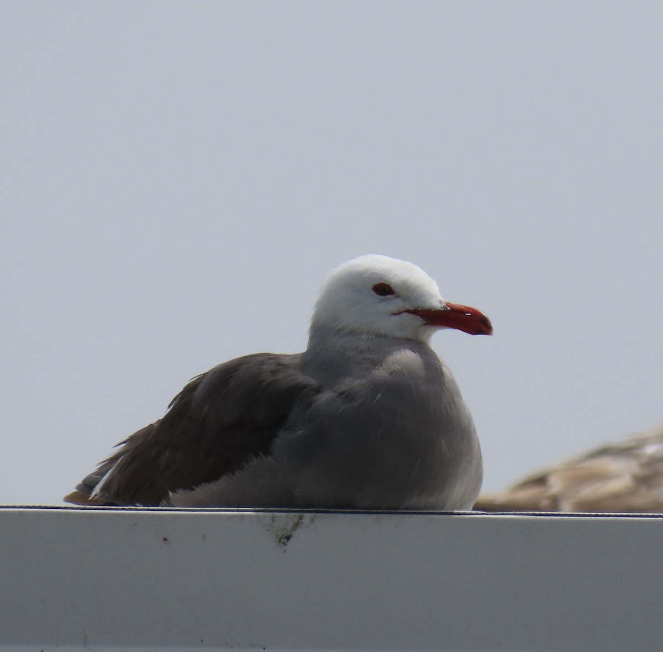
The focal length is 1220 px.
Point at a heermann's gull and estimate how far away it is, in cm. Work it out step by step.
Pixel: (320, 414)
Edge pixels: (68, 500), (489, 331)
Size in pixels = √((489 - 68)² + (500 - 331)²) = 454 px
Physical size ≈ 32.0 cm
Distance = focal length × physical size / size in pixels = 1220 × 32.0 / 454 = 86.0 cm
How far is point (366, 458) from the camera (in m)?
0.804
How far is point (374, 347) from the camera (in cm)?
87.6
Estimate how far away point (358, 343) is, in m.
0.880
